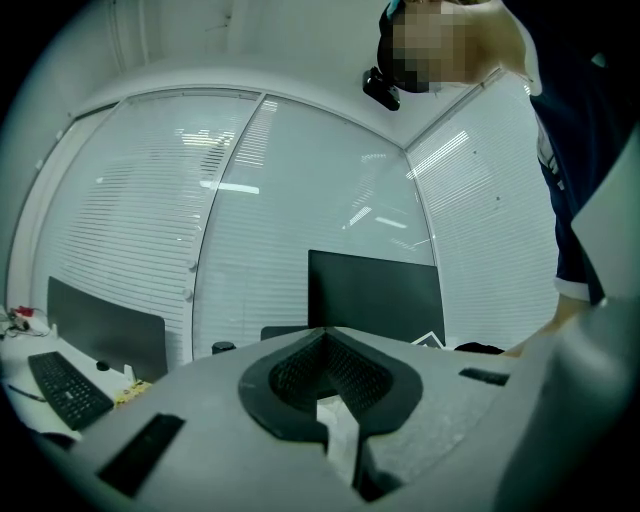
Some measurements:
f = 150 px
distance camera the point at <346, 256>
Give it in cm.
About 41.6 cm

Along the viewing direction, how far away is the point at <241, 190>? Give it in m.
About 0.543 m

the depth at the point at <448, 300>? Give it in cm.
About 78.0 cm

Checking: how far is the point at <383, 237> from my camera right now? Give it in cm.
About 76.4 cm

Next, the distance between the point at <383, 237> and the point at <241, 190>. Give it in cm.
About 70.8 cm

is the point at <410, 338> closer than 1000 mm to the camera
Yes

